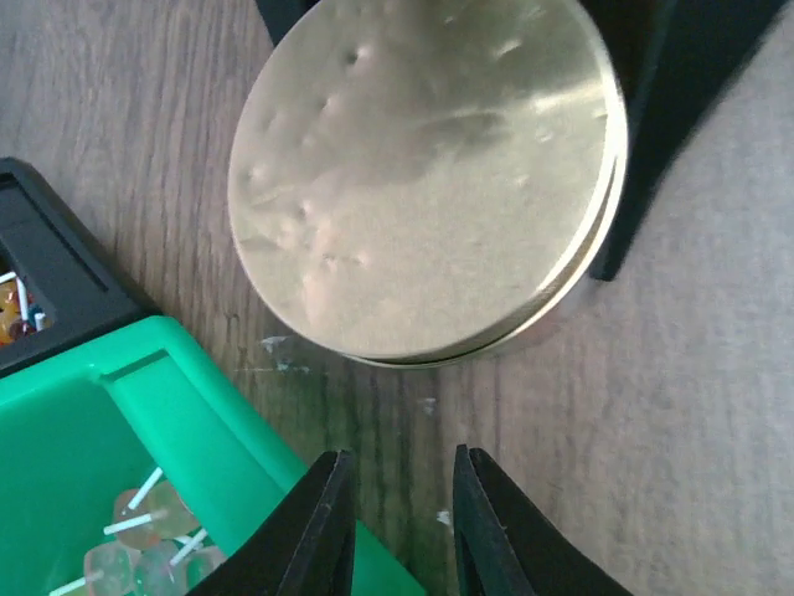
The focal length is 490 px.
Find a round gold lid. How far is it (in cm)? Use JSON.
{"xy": [421, 173], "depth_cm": 9.3}
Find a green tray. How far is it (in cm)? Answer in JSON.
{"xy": [112, 422], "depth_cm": 15.9}
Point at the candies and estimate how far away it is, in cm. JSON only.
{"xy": [135, 546], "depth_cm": 17.8}
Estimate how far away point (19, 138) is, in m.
0.26
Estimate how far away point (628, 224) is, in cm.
11.0
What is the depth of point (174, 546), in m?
0.17
